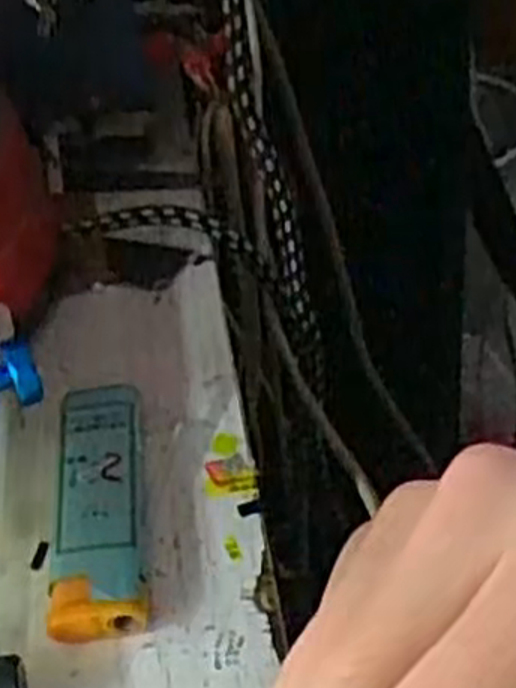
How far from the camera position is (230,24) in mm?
303

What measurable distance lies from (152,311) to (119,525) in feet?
0.322

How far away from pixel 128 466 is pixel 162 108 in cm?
15.5

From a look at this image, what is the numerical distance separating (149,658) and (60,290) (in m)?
0.140

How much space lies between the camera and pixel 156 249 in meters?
0.368

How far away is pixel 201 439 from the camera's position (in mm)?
304

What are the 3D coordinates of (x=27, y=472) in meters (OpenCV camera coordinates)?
(-0.063, 0.035, 0.301)

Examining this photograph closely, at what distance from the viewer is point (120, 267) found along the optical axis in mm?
363

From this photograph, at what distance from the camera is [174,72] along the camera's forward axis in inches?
15.27

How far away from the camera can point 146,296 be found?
0.356 meters

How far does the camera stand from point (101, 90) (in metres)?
0.380

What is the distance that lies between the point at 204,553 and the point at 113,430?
44 mm

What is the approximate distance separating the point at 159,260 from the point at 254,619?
14.6 cm

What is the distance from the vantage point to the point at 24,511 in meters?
0.290

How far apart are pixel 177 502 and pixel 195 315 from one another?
0.079 meters

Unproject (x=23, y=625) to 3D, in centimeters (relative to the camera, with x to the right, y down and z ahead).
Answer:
(-5.6, 6.7, 26.1)

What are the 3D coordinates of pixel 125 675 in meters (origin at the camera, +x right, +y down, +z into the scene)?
(-0.030, 0.075, 0.248)

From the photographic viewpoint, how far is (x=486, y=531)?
0.174 m
